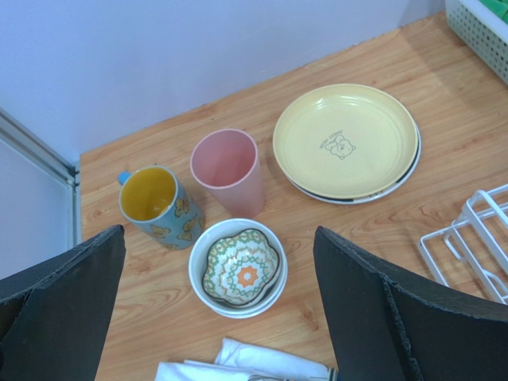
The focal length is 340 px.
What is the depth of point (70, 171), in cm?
70.0
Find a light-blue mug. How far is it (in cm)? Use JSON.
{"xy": [167, 215], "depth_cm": 43.4}
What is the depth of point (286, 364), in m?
0.411
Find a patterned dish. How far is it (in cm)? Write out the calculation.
Position in the image: (243, 257)
Endpoints: (211, 297), (268, 241)
Apparent span = √((268 - 211)² + (297 - 241)²) = 80 px
Actual span ≈ 9.9 cm
Depth = focal length × actual span / apparent span = 340 × 9.9 / 80 = 42.1 cm
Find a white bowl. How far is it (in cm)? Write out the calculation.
Position in the image: (228, 226)
Endpoints: (203, 232), (273, 302)
Apparent span = √((273 - 203)² + (302 - 232)²) = 99 px
Actual span ≈ 11.9 cm
Depth = focal length × actual span / apparent span = 340 × 11.9 / 99 = 40.9 cm
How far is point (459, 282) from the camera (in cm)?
40.5
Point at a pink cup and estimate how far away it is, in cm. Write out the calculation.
Position in the image: (224, 159)
Endpoints: (203, 138), (264, 198)
Apparent span = √((264 - 203)² + (198 - 138)²) = 86 px
Actual span ≈ 12.1 cm
Depth = focal length × actual span / apparent span = 340 × 12.1 / 86 = 47.8 cm
